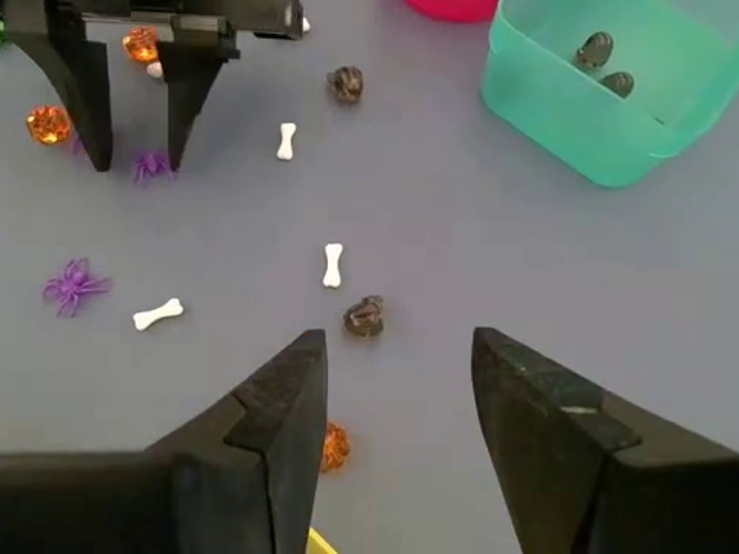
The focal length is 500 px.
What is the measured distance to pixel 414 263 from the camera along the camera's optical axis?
0.281m

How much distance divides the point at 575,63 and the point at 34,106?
0.354m

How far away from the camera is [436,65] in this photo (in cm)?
33.5

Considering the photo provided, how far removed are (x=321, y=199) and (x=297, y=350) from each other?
20.7 cm

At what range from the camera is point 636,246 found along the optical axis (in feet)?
0.969

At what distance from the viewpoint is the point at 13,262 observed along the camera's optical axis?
26.5 centimetres

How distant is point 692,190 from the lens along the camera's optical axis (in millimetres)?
313

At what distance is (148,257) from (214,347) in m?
0.065

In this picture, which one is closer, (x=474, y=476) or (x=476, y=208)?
(x=474, y=476)

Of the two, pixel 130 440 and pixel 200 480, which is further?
pixel 130 440

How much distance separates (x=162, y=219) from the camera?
280 mm

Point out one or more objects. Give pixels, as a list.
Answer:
- teal bin (631,93)

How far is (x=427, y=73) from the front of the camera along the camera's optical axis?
332mm

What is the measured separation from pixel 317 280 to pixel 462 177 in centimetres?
11.0

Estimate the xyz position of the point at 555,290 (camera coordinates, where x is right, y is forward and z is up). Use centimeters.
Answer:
(10.3, 28.1, -0.7)

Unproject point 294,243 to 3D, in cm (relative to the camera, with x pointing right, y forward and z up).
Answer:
(-4.2, 28.0, 1.9)

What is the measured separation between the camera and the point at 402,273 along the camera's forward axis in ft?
0.914

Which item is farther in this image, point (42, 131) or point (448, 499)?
point (42, 131)
